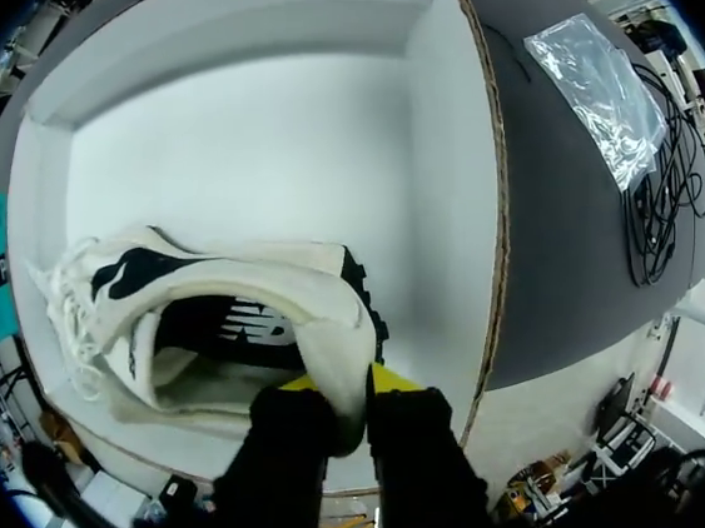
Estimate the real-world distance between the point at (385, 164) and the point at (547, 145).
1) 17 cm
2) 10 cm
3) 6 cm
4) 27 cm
1
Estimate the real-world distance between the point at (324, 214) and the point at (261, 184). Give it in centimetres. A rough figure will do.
5 cm
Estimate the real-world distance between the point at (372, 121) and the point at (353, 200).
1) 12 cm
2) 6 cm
2
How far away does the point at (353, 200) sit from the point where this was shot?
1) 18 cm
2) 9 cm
1
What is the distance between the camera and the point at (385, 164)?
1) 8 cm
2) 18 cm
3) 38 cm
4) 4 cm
2
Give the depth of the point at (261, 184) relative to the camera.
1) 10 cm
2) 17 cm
2
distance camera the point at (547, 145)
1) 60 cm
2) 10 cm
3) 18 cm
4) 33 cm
3
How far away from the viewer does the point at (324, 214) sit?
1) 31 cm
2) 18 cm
2
